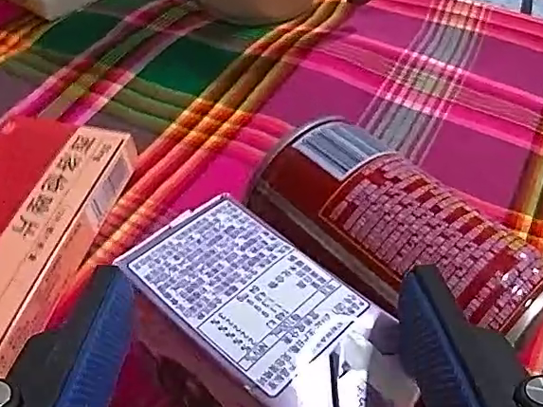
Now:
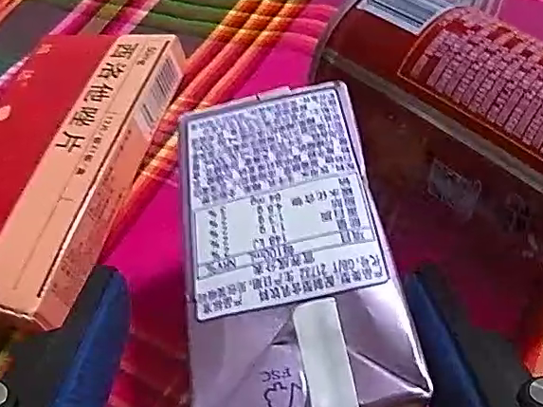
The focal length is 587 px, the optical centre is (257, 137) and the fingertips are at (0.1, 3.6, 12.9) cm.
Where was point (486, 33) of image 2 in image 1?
[403, 186]
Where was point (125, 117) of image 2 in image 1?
[76, 210]
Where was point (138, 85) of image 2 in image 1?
[91, 181]
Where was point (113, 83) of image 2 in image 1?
[69, 175]
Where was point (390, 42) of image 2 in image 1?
[317, 183]
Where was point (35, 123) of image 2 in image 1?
out of view
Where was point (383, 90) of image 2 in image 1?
[304, 226]
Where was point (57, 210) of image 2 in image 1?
[8, 290]
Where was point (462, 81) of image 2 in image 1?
[374, 229]
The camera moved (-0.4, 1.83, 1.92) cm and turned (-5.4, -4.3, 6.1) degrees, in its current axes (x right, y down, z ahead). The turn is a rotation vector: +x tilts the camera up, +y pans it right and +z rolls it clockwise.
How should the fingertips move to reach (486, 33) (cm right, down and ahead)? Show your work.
In image 1: (403, 186)
Lens distortion: too large to triangulate
Depth: about 12.8 cm
Right of the camera: about 5.3 cm
Down from the camera: about -2.4 cm
From the fingertips = (right, down, depth) - fingertips = (5.3, -2.4, 12.8) - (0.1, 3.6, 12.9) = (5.2, -6.0, -0.1) cm
Between the fingers? no
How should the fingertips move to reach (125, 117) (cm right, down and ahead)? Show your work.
In image 1: (76, 210)
Lens distortion: too large to triangulate
Depth: about 17.8 cm
Right of the camera = (x - centre x) * depth / focal length = (125 - 257) * 17.8 / 587 = -4.0 cm
Down from the camera = (y - centre y) * depth / focal length = (117 - 137) * 17.8 / 587 = -0.6 cm
From the fingertips = (right, down, depth) - fingertips = (-4.0, -0.6, 17.8) - (0.1, 3.6, 12.9) = (-4.1, -4.2, 4.9) cm
Between the fingers? no
